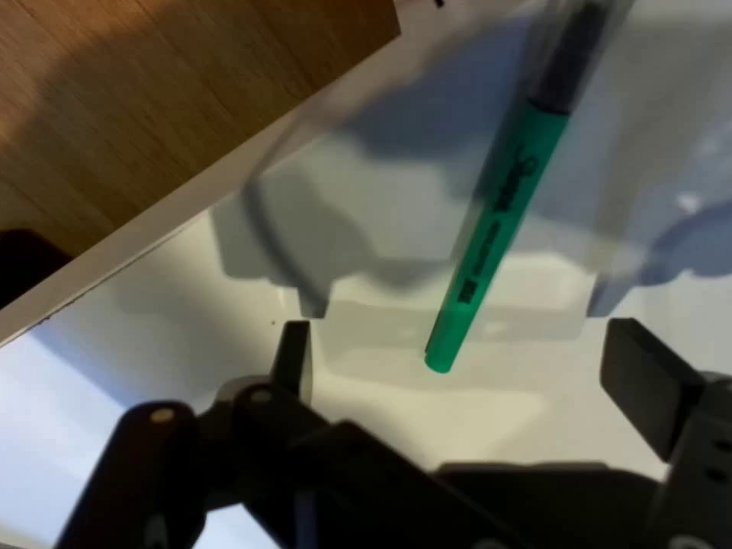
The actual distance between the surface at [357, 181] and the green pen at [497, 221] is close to 37 mm.
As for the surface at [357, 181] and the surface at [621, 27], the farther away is the surface at [357, 181].
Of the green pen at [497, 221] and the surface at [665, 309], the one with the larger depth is the surface at [665, 309].
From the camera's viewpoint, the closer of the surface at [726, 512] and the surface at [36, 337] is the surface at [726, 512].
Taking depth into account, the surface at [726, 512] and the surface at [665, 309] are 117 mm apart.
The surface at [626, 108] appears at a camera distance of 137 mm.
